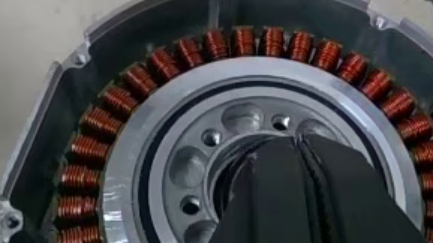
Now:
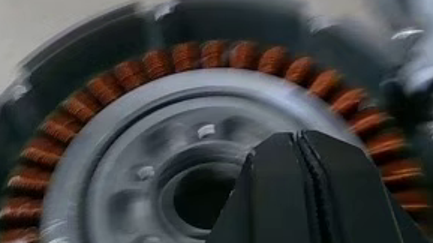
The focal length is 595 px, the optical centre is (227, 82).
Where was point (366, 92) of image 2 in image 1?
[415, 100]
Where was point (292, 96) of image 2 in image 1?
[344, 95]
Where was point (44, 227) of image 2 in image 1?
[102, 197]
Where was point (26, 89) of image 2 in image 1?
[87, 58]
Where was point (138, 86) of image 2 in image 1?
[198, 65]
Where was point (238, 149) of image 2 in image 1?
hidden
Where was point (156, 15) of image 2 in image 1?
out of view
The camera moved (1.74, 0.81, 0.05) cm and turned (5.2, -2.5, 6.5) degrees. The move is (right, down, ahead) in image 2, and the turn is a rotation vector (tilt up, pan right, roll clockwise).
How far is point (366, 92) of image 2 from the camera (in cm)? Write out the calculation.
Same point in image 1: (415, 100)
Lens distortion: small
Without the rotation = (415, 100) rotated by (-5.2, 2.5, -6.5) degrees = (449, 132)
Shift in x = 449 - 366 = 83 px
Pixels from centre = 449 - 227 = 222 px
Depth = (focal length · move right - pixels from centre · move ahead) / shift = (595 · 1.74 - 222 · 0.05) / 83 = (1035.3 - 11.1) / 83 = 1024.2 / 83 = 12.3 cm
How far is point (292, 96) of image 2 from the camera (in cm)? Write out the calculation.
Same point in image 1: (344, 95)
Lens distortion: small
Without the rotation = (344, 95) rotated by (-5.2, 2.5, -6.5) degrees = (376, 135)
Shift in x = 376 - 292 = 84 px
Pixels from centre = 376 - 227 = 149 px
Depth = (focal length · move right - pixels from centre · move ahead) / shift = (595 · 1.74 - 149 · 0.05) / 84 = (1035.3 - 7.45) / 84 = 1027.85 / 84 = 12.2 cm
